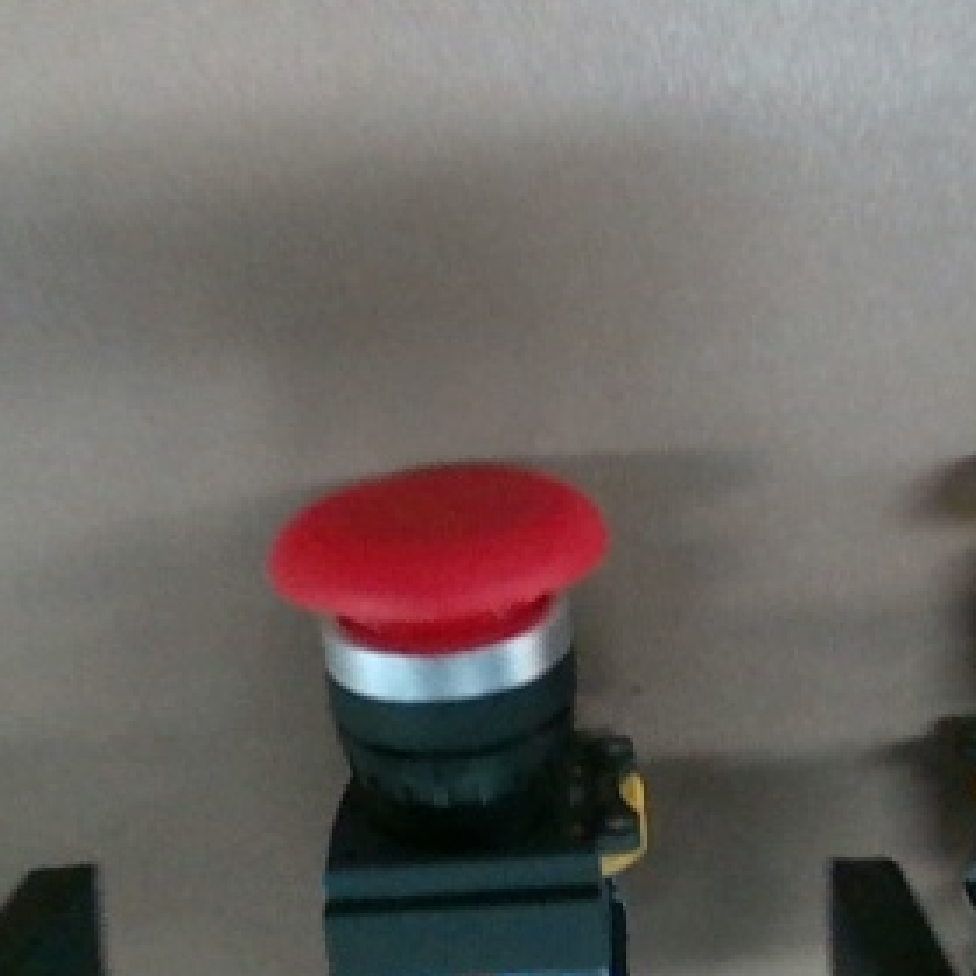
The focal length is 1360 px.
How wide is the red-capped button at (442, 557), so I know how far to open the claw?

0.036 meters.

